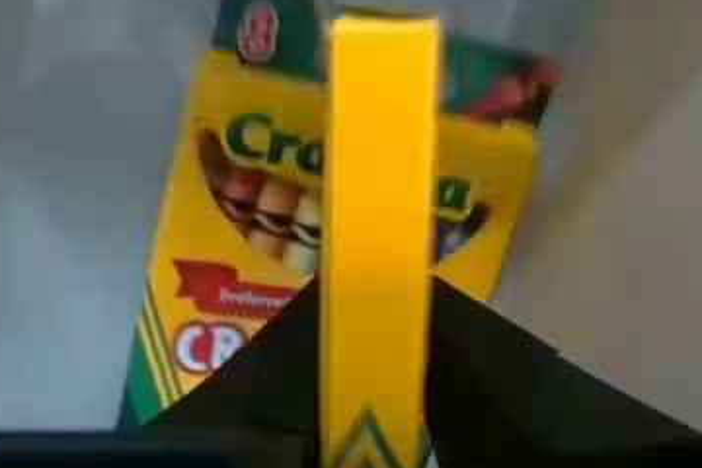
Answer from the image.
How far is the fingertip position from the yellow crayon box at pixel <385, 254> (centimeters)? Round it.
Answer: 5
